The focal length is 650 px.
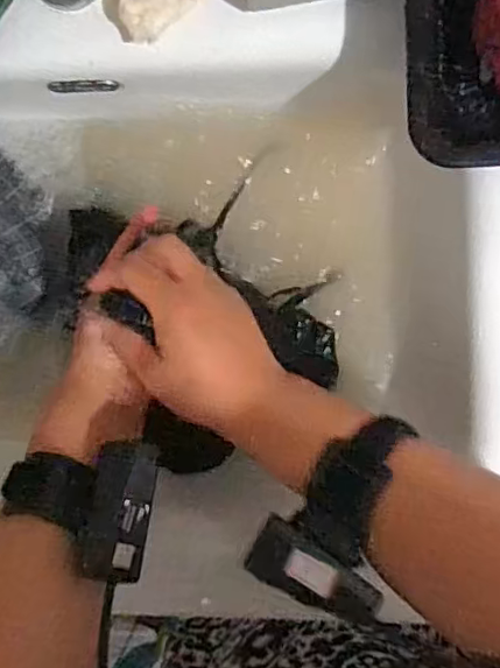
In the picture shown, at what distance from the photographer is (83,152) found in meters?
0.527

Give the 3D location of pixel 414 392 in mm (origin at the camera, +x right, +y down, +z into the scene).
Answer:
(130, 44, 526)

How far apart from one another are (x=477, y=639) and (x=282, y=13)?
0.375m

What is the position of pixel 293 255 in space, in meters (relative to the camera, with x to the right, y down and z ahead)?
(0.036, -0.066, 0.543)

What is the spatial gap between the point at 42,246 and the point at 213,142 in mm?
167

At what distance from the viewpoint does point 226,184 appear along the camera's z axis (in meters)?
0.524

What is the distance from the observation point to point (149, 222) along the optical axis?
49.2 centimetres

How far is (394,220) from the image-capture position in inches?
20.42

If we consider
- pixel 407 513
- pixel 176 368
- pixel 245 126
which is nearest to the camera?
pixel 407 513

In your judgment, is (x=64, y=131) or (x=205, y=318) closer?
(x=205, y=318)

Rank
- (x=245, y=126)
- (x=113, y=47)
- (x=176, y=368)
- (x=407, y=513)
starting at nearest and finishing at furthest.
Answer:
(x=407, y=513) → (x=176, y=368) → (x=113, y=47) → (x=245, y=126)

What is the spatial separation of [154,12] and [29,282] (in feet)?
0.807

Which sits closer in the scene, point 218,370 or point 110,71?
point 218,370

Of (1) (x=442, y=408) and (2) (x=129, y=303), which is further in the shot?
(1) (x=442, y=408)

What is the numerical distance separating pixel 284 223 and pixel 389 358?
0.456 ft

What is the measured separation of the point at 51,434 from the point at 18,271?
7.15 inches

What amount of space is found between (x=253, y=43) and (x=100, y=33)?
4.29 inches

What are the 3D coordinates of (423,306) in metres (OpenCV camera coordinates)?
(0.138, -0.023, 0.520)

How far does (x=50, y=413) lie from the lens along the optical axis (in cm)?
42.0

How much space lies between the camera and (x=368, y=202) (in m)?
0.523

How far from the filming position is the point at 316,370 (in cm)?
53.9

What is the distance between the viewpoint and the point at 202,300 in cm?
39.4

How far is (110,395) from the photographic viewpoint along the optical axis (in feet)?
1.396
